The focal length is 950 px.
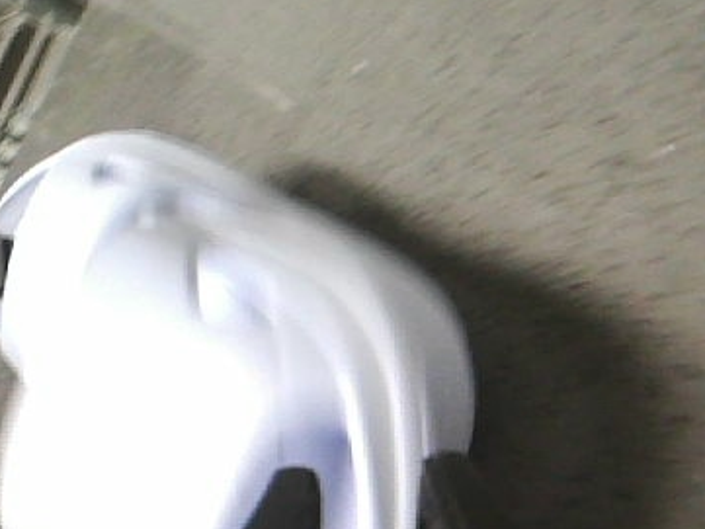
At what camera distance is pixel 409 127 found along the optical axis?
0.36 meters

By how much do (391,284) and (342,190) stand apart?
0.15 meters

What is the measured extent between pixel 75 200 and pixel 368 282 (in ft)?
0.41

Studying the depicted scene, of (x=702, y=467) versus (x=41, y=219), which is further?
(x=41, y=219)

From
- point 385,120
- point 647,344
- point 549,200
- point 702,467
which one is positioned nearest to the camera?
point 702,467

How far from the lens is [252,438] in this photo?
0.21 meters

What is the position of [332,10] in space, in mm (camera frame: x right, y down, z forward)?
(-9, -119, 450)

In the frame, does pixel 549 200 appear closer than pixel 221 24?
Yes

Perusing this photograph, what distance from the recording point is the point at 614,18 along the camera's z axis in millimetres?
290

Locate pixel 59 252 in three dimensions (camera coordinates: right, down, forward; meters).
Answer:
(-0.090, -0.004, 0.296)

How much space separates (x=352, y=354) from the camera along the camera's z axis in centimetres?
20.9

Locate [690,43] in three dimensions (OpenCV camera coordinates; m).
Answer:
(0.092, -0.060, 0.261)

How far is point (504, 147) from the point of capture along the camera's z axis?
307 mm

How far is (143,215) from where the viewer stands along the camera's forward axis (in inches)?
11.12

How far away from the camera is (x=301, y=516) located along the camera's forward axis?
0.10 metres

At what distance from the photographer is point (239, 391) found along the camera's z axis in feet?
0.73

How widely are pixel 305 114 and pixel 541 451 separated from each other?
0.23 meters

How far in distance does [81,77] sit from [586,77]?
0.56 metres

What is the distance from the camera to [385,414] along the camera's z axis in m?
0.20

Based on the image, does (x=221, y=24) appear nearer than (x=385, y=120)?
No

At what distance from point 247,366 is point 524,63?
15.3cm

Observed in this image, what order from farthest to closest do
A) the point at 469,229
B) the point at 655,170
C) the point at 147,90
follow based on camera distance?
the point at 147,90 → the point at 469,229 → the point at 655,170

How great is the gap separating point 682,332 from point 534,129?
3.78 inches
